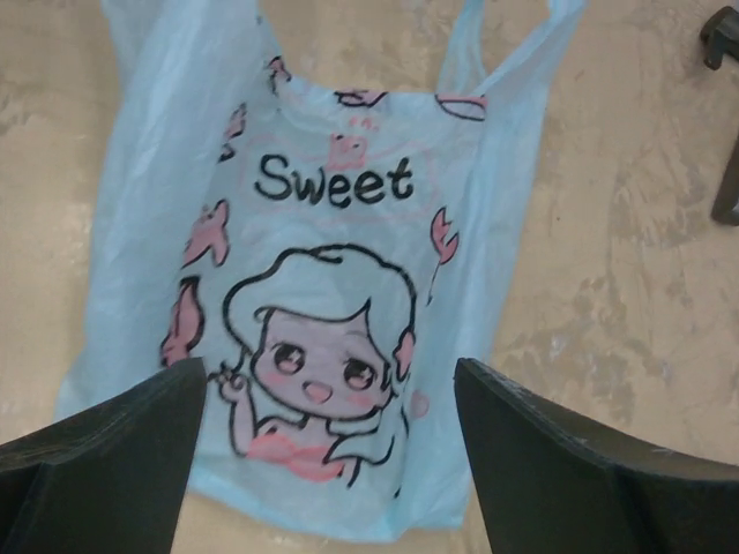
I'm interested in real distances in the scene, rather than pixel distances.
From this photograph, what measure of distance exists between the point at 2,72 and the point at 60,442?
0.416 metres

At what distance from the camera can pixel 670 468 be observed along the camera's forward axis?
0.233ft

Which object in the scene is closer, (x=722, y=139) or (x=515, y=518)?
(x=515, y=518)

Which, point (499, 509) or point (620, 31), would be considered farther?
point (620, 31)

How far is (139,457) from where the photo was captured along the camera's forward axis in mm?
93

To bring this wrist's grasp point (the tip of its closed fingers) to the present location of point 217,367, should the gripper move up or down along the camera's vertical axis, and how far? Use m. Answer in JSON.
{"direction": "down", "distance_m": 0.023}

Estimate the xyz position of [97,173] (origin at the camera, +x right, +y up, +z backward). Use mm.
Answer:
(-209, 79, -370)

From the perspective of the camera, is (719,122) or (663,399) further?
(719,122)

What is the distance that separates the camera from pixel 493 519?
116mm

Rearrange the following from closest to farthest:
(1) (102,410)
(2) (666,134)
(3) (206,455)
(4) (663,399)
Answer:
(1) (102,410)
(3) (206,455)
(4) (663,399)
(2) (666,134)

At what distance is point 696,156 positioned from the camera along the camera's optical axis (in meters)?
0.493

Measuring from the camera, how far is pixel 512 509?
0.104 metres

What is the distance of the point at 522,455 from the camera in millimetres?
99

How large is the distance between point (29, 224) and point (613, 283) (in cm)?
47.6

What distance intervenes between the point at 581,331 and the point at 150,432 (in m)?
0.404

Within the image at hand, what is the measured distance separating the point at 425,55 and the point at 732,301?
35.6 cm

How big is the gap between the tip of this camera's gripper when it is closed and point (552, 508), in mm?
76

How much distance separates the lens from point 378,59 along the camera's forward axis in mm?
439

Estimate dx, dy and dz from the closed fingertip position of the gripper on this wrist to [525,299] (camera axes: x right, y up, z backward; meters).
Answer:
(0.142, 0.009, -0.281)

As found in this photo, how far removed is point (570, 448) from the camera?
0.082 metres

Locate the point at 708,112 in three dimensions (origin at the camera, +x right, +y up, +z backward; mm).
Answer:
(328, 160, -506)

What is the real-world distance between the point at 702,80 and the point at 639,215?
16.7 cm

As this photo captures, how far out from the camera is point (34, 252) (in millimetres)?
350

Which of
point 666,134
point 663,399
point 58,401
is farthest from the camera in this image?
point 666,134

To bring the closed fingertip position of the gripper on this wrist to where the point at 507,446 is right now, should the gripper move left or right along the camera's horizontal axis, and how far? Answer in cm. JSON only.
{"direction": "right", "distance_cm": 4.1}

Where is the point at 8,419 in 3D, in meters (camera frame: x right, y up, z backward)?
(-0.251, -0.099, -0.328)
